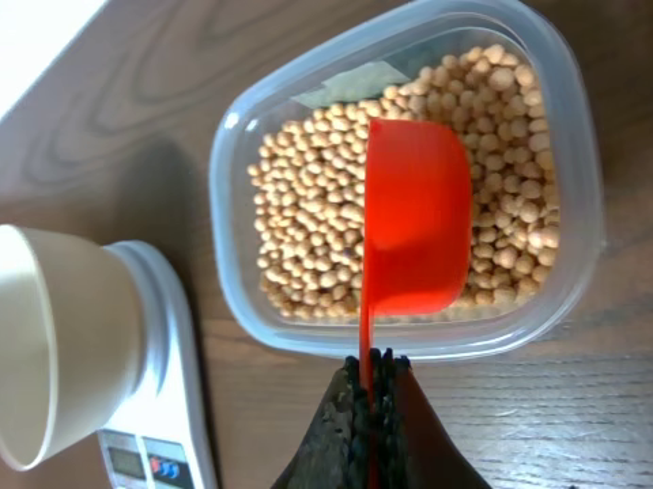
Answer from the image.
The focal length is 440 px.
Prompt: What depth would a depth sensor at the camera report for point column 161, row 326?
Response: 33.3 cm.

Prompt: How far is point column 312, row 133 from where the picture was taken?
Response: 20.4 cm.

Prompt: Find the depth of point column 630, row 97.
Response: 16.2 cm.

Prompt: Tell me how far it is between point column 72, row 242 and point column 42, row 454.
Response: 13.8 cm.

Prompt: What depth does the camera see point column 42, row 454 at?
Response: 28.7 cm.

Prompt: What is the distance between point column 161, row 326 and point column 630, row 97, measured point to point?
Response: 31.7 cm.

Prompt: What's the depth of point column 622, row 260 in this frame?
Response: 16.6 cm.

